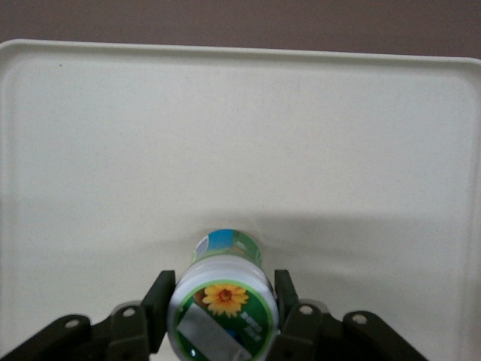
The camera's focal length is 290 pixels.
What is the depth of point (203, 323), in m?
0.14
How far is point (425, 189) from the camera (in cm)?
22.0
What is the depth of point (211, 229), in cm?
22.5
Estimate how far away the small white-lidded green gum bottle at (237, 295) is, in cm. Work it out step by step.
True size ≈ 4.7 cm
Endpoints: (173, 295), (273, 295)
Size in the image = 273 - 173 = 100 px
Depth = focal length · true size / size in the image = 290 · 4.7 / 100 = 13.6 cm
